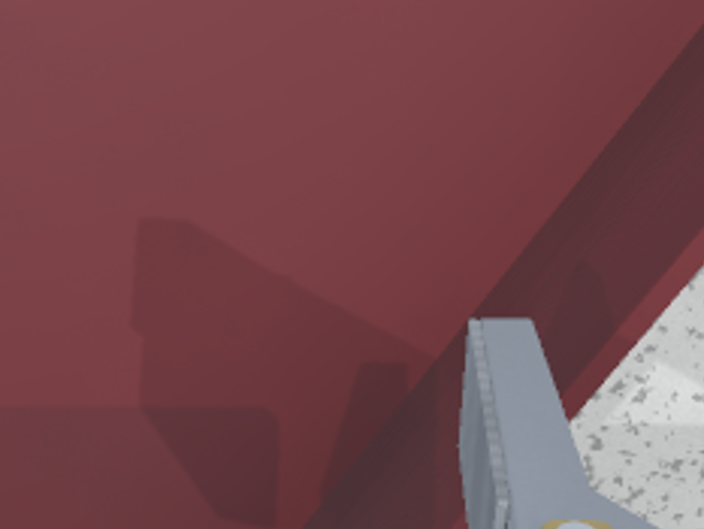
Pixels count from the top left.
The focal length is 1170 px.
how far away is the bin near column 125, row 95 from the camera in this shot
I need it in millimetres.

approximately 197mm

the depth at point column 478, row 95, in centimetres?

approximately 19.8cm

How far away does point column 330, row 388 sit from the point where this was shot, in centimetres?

approximately 21.7cm

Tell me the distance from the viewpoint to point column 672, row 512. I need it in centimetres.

approximately 22.9cm

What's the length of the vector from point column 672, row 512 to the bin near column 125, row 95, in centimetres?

approximately 13.0cm

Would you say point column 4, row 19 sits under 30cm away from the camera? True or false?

true

